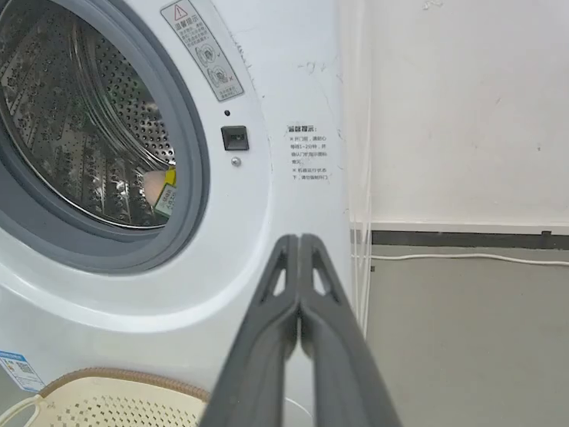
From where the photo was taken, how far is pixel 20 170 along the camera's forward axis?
1.665 feet

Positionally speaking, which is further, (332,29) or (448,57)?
(448,57)

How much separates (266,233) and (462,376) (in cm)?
48.7

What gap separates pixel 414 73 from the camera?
0.739 meters

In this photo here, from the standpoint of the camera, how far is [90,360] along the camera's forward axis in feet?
1.805

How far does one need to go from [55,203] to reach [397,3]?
667mm

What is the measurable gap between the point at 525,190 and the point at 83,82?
2.840 feet

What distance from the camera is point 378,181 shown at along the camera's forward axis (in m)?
0.865

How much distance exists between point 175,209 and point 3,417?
370 millimetres

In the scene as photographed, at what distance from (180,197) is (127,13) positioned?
0.534 feet

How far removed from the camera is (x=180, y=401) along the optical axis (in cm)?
50.4

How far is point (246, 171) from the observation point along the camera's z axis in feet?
1.133

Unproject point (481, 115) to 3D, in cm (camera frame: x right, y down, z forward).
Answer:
(39.4, -19.7, 74.6)

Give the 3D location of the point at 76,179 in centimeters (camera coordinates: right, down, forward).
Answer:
(-31.3, -5.2, 56.6)

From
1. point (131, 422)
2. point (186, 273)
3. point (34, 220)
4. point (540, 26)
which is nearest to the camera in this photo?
point (186, 273)

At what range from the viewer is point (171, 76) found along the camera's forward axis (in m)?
0.317

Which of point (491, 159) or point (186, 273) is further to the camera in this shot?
point (491, 159)

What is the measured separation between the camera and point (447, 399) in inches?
23.20

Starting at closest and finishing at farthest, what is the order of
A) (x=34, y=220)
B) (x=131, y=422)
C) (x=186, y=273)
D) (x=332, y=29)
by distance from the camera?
(x=332, y=29), (x=186, y=273), (x=34, y=220), (x=131, y=422)

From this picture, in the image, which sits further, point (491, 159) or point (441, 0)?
point (491, 159)

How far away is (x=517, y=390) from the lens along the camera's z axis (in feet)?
1.914

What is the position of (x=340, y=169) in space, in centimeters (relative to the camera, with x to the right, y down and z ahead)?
(4.5, -3.6, 30.1)

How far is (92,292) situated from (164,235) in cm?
17.4
